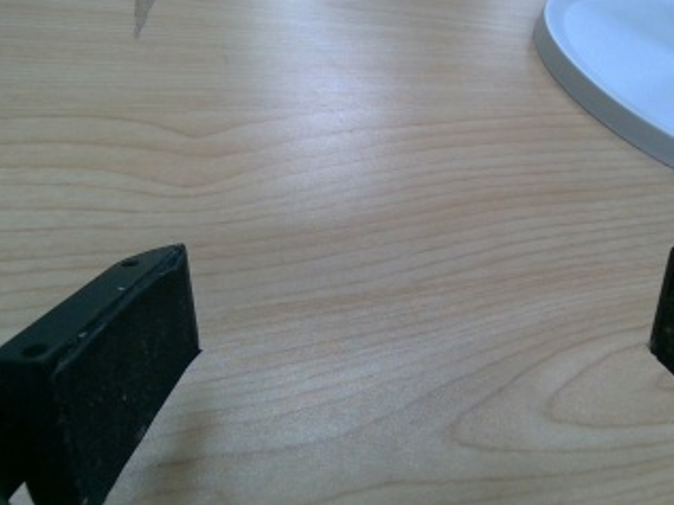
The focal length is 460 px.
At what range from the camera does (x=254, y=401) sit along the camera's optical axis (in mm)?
112

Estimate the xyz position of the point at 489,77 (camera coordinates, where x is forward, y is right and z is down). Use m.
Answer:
(0.221, 0.075, -0.086)

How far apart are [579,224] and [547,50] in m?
0.124

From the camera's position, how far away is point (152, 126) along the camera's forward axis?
168 millimetres

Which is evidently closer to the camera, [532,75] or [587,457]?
[587,457]

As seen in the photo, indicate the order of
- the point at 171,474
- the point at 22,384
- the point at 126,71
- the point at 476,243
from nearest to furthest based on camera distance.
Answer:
the point at 22,384
the point at 171,474
the point at 476,243
the point at 126,71

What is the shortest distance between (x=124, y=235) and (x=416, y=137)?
0.111m

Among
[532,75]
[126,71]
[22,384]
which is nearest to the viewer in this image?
[22,384]

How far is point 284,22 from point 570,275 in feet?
0.576

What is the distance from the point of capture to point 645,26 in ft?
0.870

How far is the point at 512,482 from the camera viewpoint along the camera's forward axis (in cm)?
10.6

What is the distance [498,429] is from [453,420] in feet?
0.039

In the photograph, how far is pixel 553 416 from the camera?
117mm

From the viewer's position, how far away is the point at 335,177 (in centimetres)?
16.3

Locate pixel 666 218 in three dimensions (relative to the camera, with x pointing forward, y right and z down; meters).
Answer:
(0.173, 0.131, -0.014)

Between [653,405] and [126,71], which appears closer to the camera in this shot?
[653,405]

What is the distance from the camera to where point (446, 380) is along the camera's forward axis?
4.74 inches

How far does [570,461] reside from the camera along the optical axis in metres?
0.111

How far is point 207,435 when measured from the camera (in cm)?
10.7

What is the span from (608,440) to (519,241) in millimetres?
67

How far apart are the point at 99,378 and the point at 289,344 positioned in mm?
61

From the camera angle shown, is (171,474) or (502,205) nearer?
(171,474)

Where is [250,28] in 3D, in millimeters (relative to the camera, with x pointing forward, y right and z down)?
(218, -39, -104)
